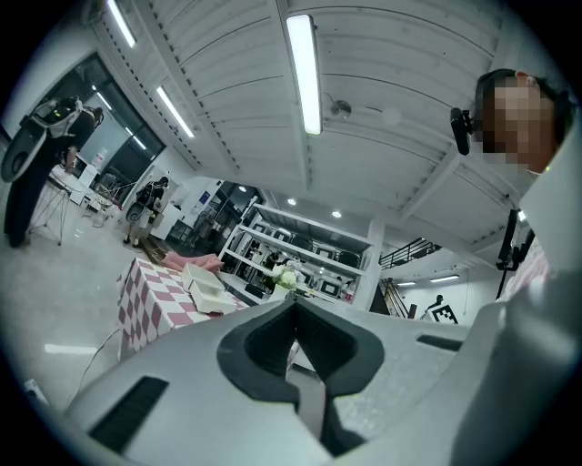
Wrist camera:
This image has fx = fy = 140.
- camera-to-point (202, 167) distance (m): 3.88
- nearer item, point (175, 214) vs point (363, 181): point (363, 181)
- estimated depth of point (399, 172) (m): 1.65
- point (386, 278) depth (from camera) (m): 5.78
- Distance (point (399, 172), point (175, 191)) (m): 5.43
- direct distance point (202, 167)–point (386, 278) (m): 9.02
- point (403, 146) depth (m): 1.31
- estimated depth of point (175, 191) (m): 3.34
